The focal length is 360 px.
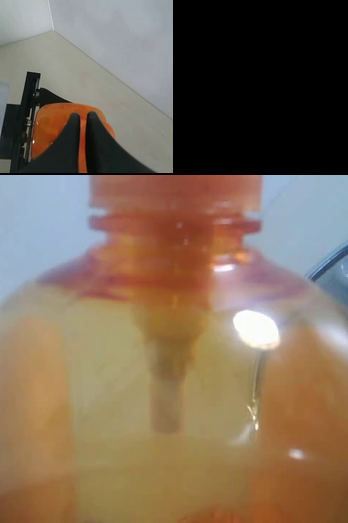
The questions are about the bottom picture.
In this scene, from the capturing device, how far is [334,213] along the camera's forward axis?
1.281 feet

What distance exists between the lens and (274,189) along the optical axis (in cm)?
48.1

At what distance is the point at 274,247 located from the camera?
408 mm

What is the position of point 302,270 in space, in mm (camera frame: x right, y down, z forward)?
(128, -78, 357)

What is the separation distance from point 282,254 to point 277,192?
0.14 m

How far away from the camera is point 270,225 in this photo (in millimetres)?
444

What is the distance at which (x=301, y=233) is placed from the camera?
39.8 cm

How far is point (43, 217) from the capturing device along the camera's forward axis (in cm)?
28.2

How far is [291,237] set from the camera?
403mm

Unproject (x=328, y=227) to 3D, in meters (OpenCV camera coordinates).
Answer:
(0.163, -0.130, 0.381)

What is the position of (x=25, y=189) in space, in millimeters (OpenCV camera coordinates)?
(-115, -123, 270)

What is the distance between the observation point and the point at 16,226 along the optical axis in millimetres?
274

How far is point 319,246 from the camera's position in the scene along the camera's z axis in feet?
1.21
